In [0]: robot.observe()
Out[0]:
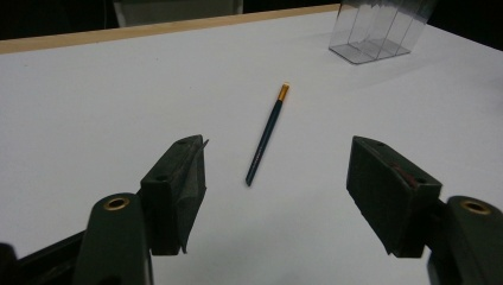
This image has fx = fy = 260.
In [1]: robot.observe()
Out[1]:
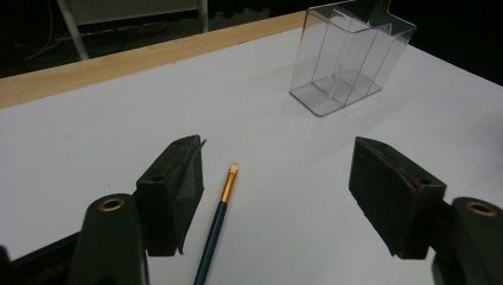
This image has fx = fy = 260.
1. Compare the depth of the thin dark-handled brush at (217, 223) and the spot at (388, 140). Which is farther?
The spot at (388, 140).
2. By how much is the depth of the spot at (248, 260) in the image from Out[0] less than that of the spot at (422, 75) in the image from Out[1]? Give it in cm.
24.2 centimetres.
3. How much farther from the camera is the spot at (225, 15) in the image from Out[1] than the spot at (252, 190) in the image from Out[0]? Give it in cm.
173.3 centimetres.
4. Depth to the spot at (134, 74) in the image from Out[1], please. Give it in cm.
32.8 centimetres.
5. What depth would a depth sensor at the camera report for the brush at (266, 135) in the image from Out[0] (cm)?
22.8 centimetres.
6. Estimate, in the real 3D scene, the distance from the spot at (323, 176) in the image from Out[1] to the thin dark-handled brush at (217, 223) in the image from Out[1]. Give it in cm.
10.9 centimetres.
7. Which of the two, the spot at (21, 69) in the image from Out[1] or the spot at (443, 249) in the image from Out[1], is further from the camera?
The spot at (21, 69) in the image from Out[1].
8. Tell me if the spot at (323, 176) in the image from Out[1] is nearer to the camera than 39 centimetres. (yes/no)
Yes.
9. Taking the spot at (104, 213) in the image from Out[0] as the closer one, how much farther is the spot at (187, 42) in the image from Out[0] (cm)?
29.9 centimetres.
